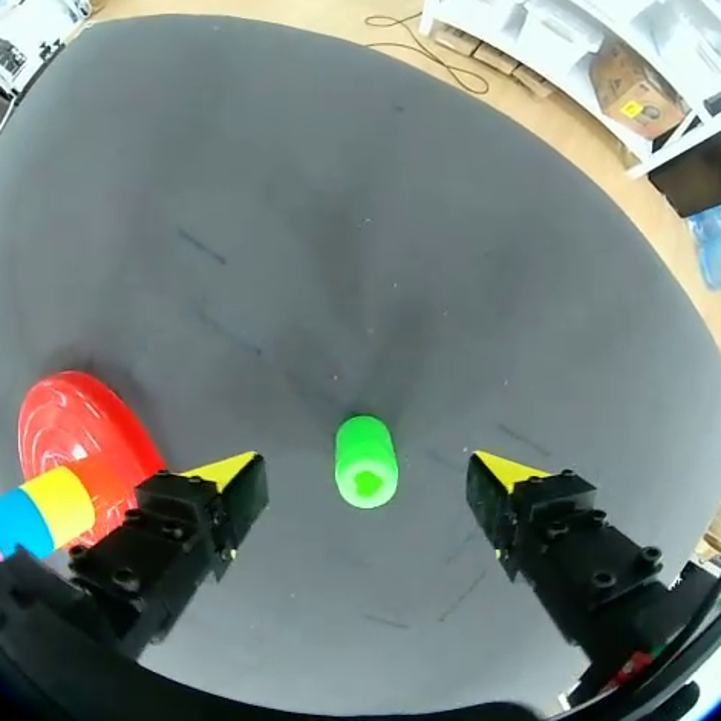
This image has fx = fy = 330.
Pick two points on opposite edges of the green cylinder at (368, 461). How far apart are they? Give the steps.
Real span ~ 2.4 cm
Edge pixels: (336, 461), (397, 461)
Span in pixels = 397 - 336 = 61 px
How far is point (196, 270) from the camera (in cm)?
15.6
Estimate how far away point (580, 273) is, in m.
0.17
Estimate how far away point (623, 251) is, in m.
0.17
